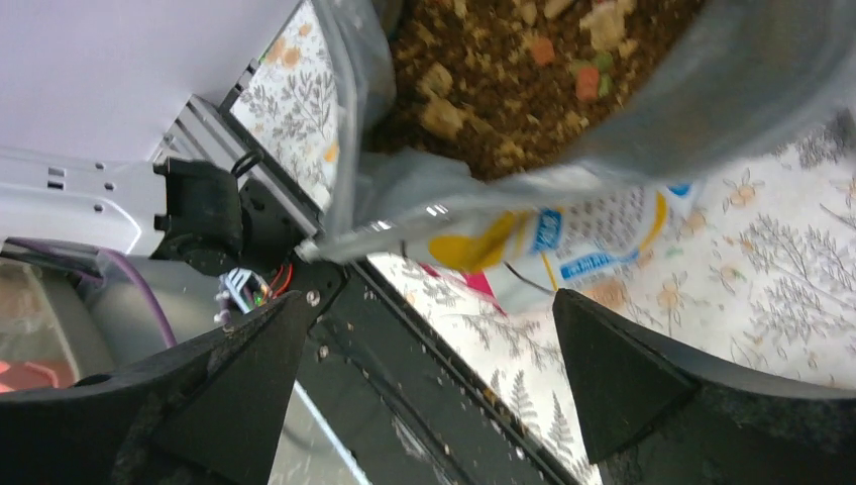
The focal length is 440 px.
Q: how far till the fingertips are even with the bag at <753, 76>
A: 2.2 inches.
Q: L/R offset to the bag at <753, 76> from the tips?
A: 4.3 inches to the right.
